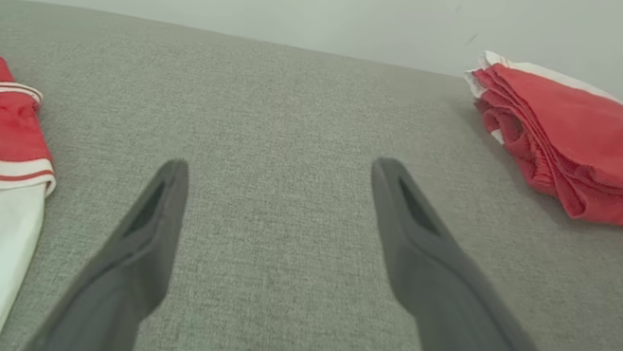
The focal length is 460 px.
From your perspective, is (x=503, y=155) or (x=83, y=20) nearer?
(x=503, y=155)

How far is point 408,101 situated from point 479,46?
1.010 feet

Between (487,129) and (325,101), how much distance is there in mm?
126

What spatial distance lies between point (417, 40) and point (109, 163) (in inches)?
19.23

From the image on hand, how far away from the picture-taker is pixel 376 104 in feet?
1.188

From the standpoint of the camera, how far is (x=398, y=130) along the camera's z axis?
1.095 ft

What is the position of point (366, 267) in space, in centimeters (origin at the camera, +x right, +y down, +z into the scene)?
(2.7, 4.4, 22.7)

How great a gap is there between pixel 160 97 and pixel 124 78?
0.125 ft

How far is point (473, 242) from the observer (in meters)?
0.257

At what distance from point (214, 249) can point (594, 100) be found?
310mm

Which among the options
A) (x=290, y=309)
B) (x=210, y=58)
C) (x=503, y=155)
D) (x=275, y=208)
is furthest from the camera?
(x=210, y=58)

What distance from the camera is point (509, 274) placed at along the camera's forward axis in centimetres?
24.5

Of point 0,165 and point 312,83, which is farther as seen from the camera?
point 312,83

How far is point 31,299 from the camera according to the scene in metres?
0.179

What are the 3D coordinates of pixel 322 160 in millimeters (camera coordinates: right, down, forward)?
(7, -9, 285)

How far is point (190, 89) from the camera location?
32.4 centimetres

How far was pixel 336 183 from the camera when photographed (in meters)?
0.270

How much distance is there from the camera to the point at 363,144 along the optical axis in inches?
12.11

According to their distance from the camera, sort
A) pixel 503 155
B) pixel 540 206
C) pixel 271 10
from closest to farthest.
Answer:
1. pixel 540 206
2. pixel 503 155
3. pixel 271 10

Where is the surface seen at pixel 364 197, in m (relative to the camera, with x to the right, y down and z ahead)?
(0.030, 0.012, 0.265)

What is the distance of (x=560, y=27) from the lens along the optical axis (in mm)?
621

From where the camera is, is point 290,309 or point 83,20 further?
point 83,20
